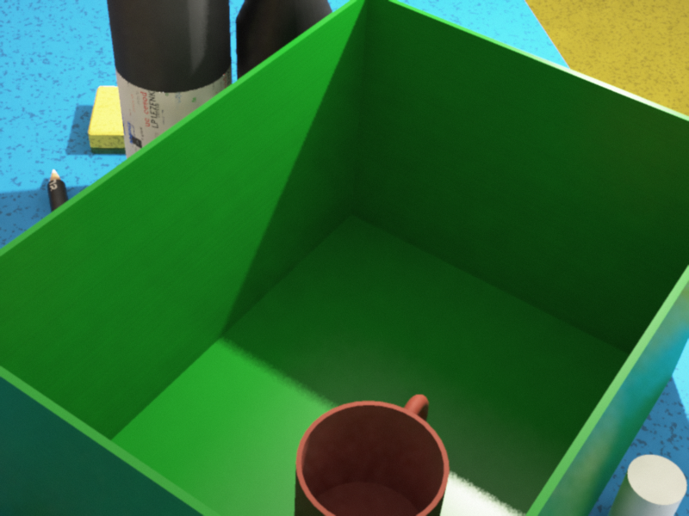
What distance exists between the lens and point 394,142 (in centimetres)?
80.4

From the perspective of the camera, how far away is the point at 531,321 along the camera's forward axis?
807mm

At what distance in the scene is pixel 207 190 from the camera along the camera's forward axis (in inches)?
26.30

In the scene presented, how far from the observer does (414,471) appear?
656mm

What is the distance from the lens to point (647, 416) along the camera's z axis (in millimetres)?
746

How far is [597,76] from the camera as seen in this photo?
272.3cm

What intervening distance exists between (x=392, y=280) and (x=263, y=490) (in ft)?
0.727

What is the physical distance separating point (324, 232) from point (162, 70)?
203 millimetres

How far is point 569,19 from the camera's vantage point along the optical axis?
9.594 ft

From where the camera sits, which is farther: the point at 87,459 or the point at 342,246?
the point at 342,246

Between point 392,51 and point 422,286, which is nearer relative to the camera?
point 392,51

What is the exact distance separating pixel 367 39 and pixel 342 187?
0.449 ft

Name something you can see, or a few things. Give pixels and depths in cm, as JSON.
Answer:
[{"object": "mug", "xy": [371, 462], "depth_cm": 67.2}]

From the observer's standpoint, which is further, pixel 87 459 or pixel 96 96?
pixel 96 96

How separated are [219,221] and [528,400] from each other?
10.32 inches

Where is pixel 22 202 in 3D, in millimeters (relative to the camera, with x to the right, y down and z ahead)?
(-278, -48, 880)

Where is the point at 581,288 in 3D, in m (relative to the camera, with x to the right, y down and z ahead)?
(0.181, 0.023, 0.777)

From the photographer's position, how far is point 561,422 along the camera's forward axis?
738 mm
